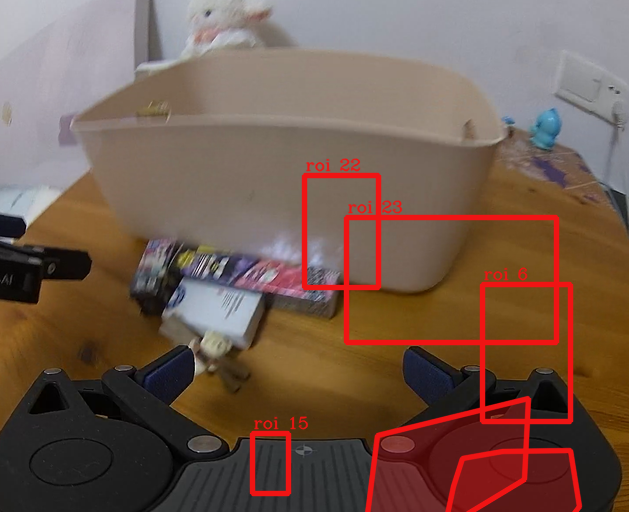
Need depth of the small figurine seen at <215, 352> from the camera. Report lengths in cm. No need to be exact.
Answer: 18
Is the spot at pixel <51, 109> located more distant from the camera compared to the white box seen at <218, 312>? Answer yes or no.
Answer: Yes.
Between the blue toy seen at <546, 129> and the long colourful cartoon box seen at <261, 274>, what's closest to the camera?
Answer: long colourful cartoon box
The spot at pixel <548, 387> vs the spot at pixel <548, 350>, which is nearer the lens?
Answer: spot at pixel <548, 387>
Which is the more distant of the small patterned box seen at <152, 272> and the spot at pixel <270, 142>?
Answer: small patterned box seen at <152, 272>
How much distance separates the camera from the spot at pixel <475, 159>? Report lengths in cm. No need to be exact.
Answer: 13
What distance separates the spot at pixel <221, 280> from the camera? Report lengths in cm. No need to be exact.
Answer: 20
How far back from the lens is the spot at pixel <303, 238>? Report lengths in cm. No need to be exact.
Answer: 19
